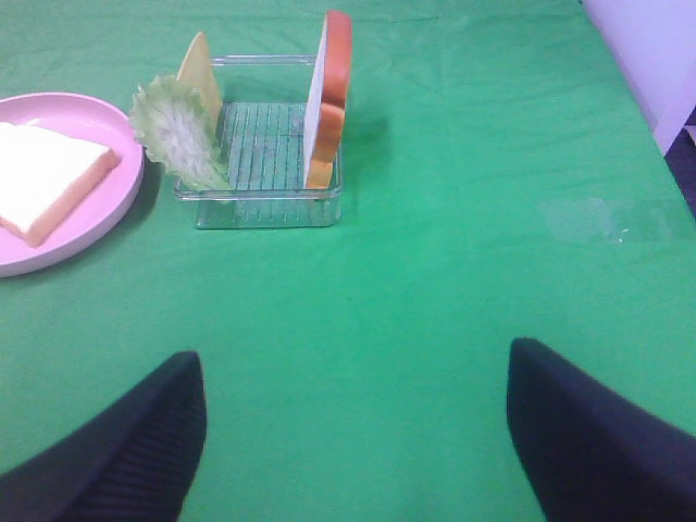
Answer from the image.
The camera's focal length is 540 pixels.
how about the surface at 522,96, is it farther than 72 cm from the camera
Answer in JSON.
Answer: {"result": false}
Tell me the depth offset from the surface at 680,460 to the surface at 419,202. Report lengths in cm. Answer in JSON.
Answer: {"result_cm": 40.2}
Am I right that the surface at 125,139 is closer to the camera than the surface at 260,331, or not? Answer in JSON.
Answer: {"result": false}
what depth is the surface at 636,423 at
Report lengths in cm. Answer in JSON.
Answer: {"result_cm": 8.3}
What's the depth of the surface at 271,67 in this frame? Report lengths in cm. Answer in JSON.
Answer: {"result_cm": 59.9}
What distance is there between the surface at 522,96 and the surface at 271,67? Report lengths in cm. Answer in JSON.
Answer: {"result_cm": 27.1}
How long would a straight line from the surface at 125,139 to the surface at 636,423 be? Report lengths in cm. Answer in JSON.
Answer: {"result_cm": 49.4}
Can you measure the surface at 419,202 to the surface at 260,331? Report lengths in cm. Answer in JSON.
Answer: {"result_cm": 18.0}
